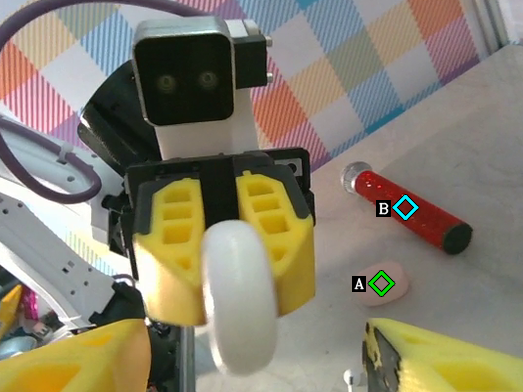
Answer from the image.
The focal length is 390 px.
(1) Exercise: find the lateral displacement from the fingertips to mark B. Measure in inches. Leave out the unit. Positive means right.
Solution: 7
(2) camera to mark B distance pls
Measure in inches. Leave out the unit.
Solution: 18
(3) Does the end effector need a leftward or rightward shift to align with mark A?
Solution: right
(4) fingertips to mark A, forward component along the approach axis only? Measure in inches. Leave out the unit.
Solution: 10
